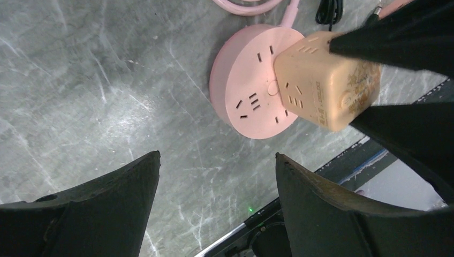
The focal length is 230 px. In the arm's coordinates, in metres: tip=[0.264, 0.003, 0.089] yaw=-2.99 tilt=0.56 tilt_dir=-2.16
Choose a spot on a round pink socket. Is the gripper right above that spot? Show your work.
Round pink socket: at (246, 101)
Spot straight below the gripper: (185, 109)
Gap right in the image ≈ 0.045 m
Gap up in the image ≈ 0.014 m
Image right, in the arm's axes = (cos(yaw), sin(yaw)) = (cos(-2.99), sin(-2.99)) = (-0.989, -0.151)
Image up, in the arm's axes = (-sin(yaw), cos(yaw)) = (0.151, -0.989)
Move = gap right × image right + gap up × image up = 0.045 × (-0.989, -0.151) + 0.014 × (0.151, -0.989) = (-0.042, -0.021) m
Target = tip + move = (0.264, 0.003) + (-0.042, -0.021) = (0.222, -0.018) m
Length of the move = √((-0.042)² + (-0.021)²) = 0.047 m
Lined up (within 0.02 m)? 0.047 ≥ 0.02, so no
